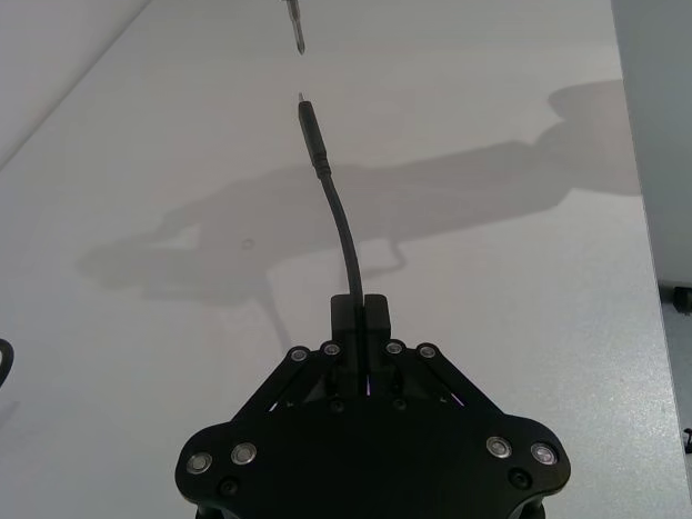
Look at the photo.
- more remote of point (648, 58) and point (562, 67): point (648, 58)
- point (324, 225)–point (603, 79) distance (m): 0.239
- real distance point (493, 99) to point (645, 403) (m): 0.233
- Distance (point (562, 67), point (648, 58)) (m): 0.548
- depth difference (point (324, 225) farther than point (572, 326)) (m): 0.067
- depth to point (645, 403) (m): 0.194
- point (603, 79) z distance from camera (m): 0.324
